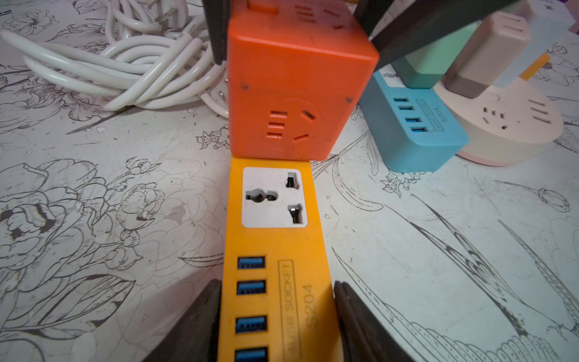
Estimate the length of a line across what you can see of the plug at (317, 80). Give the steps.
Real size ≈ 5.4 cm
Edges: (227, 80), (368, 80)
Size in the image = 368 - 227 = 141 px
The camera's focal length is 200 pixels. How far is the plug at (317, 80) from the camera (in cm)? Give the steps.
Depth = focal length · real size / size in the image = 200 · 5.4 / 141 = 7.7 cm
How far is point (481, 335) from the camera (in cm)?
11.0
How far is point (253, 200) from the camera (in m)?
0.100
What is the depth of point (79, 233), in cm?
12.0
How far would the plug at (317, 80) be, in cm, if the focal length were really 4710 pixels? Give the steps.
Depth = focal length · real size / size in the image = 4710 · 5.4 / 141 = 180.4 cm
